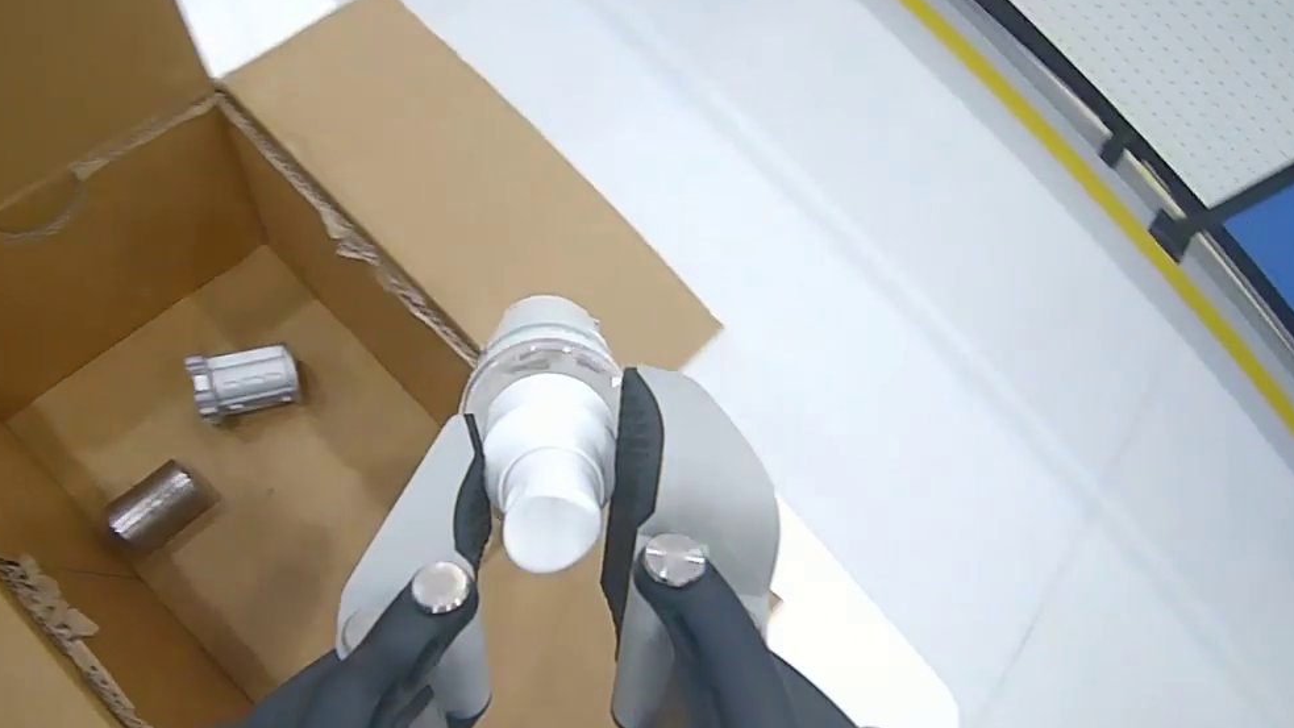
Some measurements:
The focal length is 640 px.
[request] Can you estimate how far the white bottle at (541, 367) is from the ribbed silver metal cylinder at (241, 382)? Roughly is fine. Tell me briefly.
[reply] Estimated: 360 millimeters.
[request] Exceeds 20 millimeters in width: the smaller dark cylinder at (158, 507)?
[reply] Yes.
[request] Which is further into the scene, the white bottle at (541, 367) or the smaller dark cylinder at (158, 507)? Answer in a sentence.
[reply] The smaller dark cylinder is more distant.
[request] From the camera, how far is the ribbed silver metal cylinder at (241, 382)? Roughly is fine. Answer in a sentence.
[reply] I'd estimate 414 millimeters.
